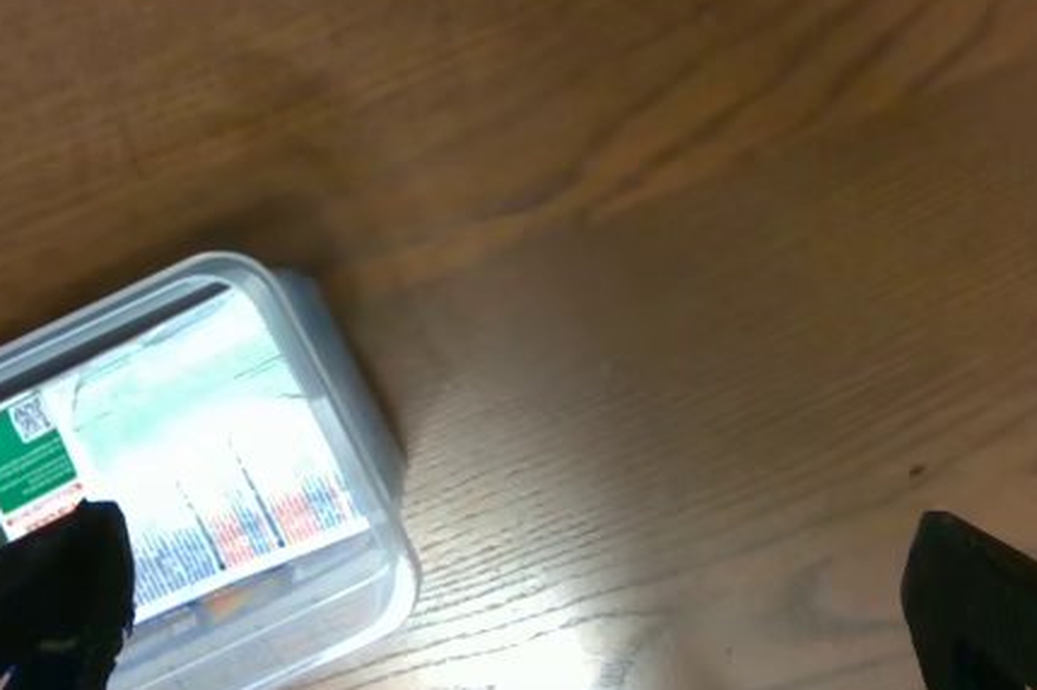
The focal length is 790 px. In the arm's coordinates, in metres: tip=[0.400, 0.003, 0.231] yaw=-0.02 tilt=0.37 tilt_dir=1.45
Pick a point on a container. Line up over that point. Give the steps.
Container: pixel (177, 406)
Going straight down, the gripper lands at: (497, 331)
Error right in the picture: about -0.112 m
Error up in the picture: about -0.020 m
Picture right, in the arm's axes = (cos(yaw), sin(yaw)) = (cos(-0.02), sin(-0.02)) = (1.000, -0.020)
Picture up, in the arm's axes = (-sin(yaw), cos(yaw)) = (0.020, 1.000)
Move = error right * picture right + error up * picture up = -0.112 * (1.000, -0.020) + (-0.020) * (0.020, 1.000) = (-0.112, -0.018) m
Target = tip + move = (0.400, 0.003) + (-0.112, -0.018) = (0.288, -0.015) m
Distance to move = sqrt((-0.112)^2 + (-0.018)^2) = 0.113 m
Lined up to begin with (within 0.02 m)? 0.113 >= 0.02, so no
